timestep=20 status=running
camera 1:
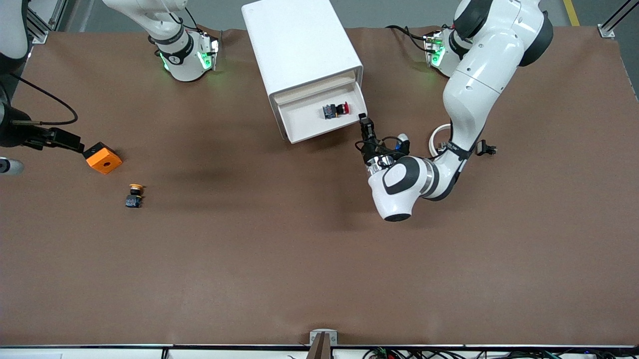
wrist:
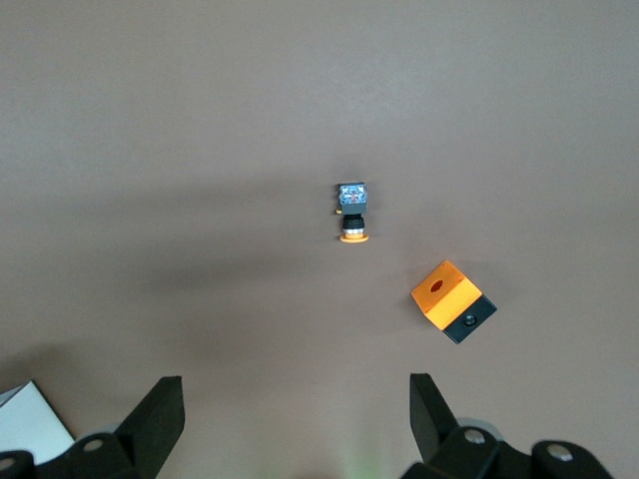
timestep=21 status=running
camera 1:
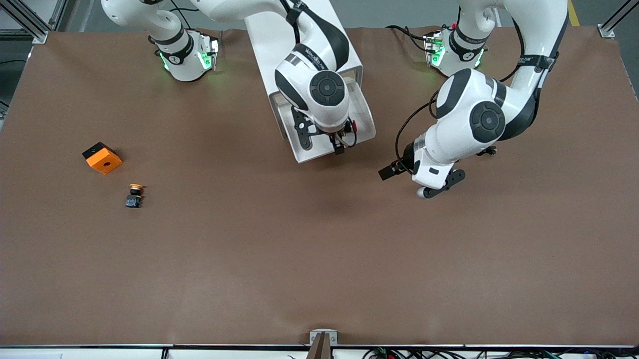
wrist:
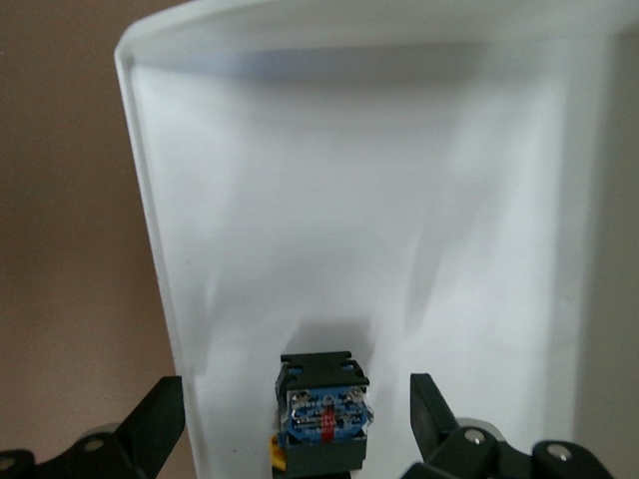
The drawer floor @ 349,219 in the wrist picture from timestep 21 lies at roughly six inches from the camera.
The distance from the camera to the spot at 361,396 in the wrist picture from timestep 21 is six inches.
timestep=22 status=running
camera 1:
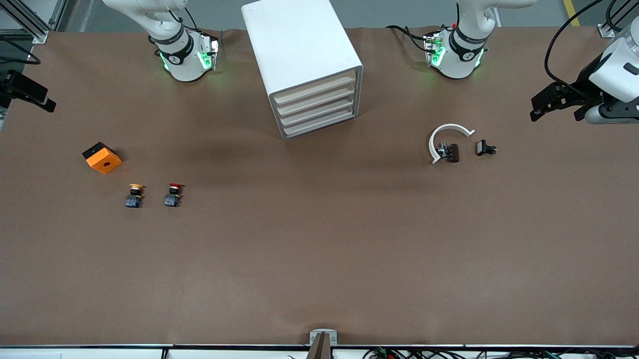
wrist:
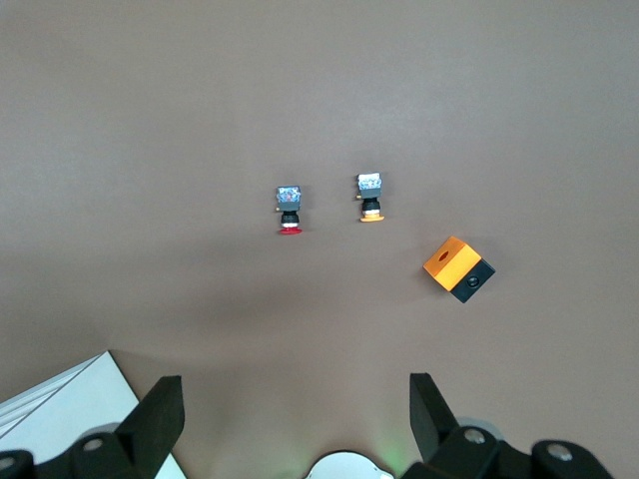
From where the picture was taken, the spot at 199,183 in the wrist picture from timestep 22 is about twenty-five inches away.
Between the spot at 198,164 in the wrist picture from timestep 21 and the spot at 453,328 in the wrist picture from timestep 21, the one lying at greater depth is the spot at 453,328 in the wrist picture from timestep 21.
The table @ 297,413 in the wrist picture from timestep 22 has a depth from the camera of twenty-eight inches.
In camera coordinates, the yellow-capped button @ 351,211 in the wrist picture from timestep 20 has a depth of twenty inches.
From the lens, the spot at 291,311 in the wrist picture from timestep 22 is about twenty-seven inches away.
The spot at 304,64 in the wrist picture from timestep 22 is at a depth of twenty-four inches.
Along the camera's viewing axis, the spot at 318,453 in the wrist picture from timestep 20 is twenty-five inches out.
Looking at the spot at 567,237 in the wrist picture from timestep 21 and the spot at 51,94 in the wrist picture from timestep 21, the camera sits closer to the spot at 567,237 in the wrist picture from timestep 21.
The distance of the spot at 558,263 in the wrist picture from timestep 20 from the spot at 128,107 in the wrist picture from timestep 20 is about twenty-five inches.
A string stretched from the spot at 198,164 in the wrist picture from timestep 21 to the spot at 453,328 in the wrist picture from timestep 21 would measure five inches.
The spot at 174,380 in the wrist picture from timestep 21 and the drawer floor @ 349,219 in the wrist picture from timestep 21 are four inches apart.
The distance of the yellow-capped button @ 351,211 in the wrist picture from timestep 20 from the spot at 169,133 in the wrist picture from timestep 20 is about ten inches.
